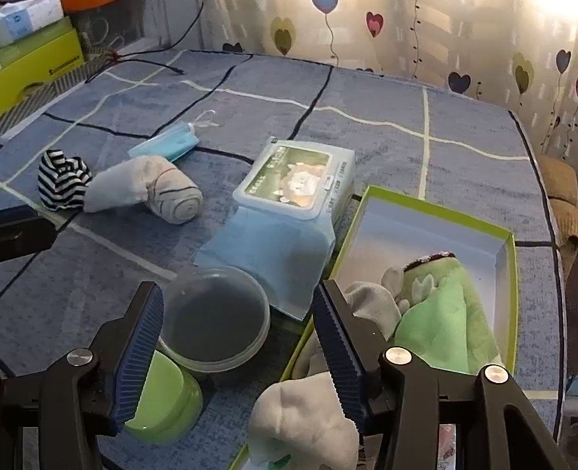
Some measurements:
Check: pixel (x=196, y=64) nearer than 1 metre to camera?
Yes.
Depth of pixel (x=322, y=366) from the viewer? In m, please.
0.200
